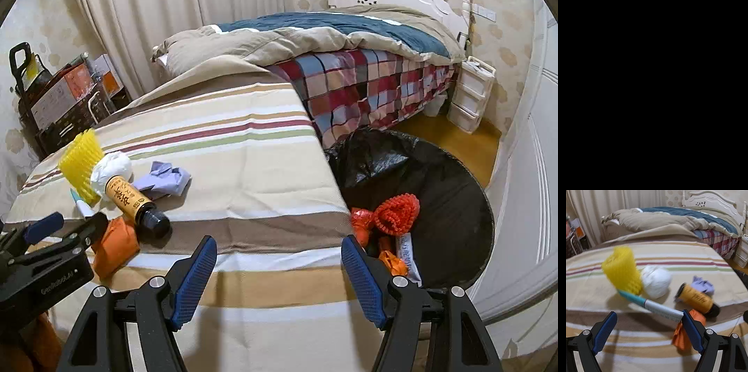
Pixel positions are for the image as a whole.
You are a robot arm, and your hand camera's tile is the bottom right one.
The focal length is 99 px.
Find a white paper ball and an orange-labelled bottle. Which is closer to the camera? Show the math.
White paper ball: at (657, 282), depth ~ 14.1 cm
Orange-labelled bottle: at (697, 298), depth ~ 11.6 cm
Depths: 11.6 < 14.1
Closer to the camera: orange-labelled bottle
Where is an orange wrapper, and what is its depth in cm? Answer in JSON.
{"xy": [681, 337], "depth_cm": 10.2}
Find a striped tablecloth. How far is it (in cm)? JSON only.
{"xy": [582, 291], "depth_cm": 18.0}
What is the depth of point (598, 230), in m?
1.46
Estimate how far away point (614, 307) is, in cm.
15.0
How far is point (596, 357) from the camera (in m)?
0.10
